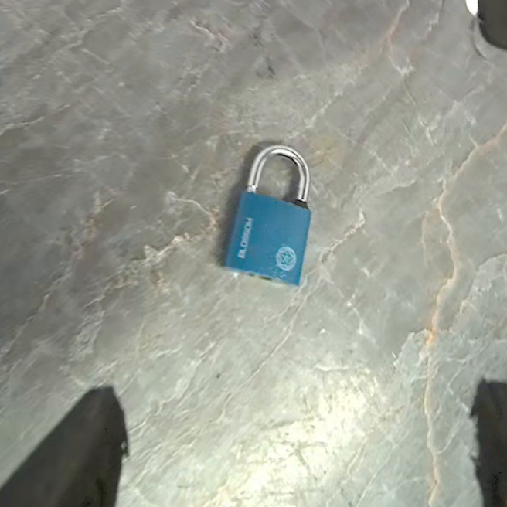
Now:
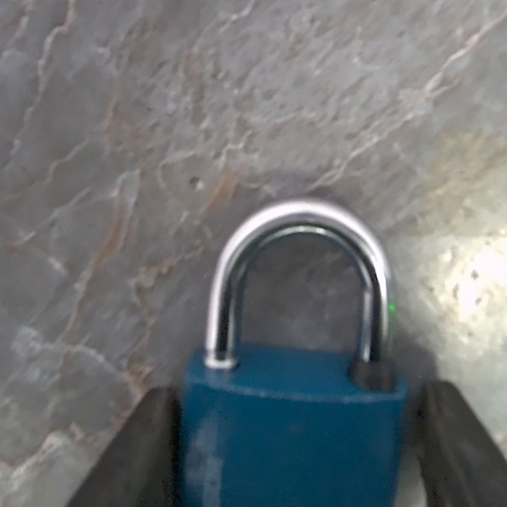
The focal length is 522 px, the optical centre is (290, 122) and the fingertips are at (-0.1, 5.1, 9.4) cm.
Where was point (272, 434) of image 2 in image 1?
[269, 211]
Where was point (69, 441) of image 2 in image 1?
[183, 240]
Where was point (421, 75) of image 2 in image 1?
[310, 114]
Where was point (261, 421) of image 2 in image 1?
[266, 207]
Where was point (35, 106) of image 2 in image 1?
[182, 109]
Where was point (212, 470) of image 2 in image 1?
[248, 222]
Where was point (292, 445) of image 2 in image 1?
[275, 216]
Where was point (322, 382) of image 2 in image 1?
[284, 201]
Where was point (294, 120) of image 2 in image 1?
[271, 124]
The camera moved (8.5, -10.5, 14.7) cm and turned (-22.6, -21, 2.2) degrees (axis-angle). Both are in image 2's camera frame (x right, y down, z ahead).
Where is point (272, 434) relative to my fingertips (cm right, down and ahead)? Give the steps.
Same point in image 1: (269, 211)
Lens distortion: small
Without the rotation = (269, 211) rotated by (22.6, 21, -2.2) degrees = (470, -4)
Disparity in y = -4 - 434 = -438 px
Pixels from centre = -4 - 122 = -126 px
Depth = (focal length * move down - pixels from centre * move ahead) / disparity = (522 * (-10.5) - (-126) * 14.7) / (-438) = (-5481 - (-1852.2)) / (-438) = -3628.8 / (-438) = 8.3 cm
Right of the camera ≈ -0.3 cm
Down from the camera ≈ 4.6 cm
From the fingertips = (right, down, depth) - fingertips = (-0.3, 4.6, 8.3) - (-0.1, 5.1, 9.4) = (-0.2, -0.5, -1.1) cm
Is that point where the fingertips would close? yes
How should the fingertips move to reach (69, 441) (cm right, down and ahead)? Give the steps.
Same point in image 1: (183, 240)
Lens distortion: small
Without the rotation = (183, 240) rotated by (22.6, 21, -2.2) degrees = (380, 29)
Disparity in y = 29 - 441 = -412 px
Pixels from centre = 29 - 122 = -93 px
Depth = (focal length * move down - pixels from centre * move ahead) / disparity = (522 * (-10.5) - (-93) * 14.7) / (-412) = (-5481 - (-1367.1)) / (-412) = -4113.9 / (-412) = 10.0 cm
Right of the camera ≈ -4.2 cm
Down from the camera ≈ 5.7 cm
From the fingertips = (right, down, depth) - fingertips = (-4.2, 5.7, 10.0) - (-0.1, 5.1, 9.4) = (-4.1, 0.6, 0.6) cm
Is that point where the fingertips would close? maybe
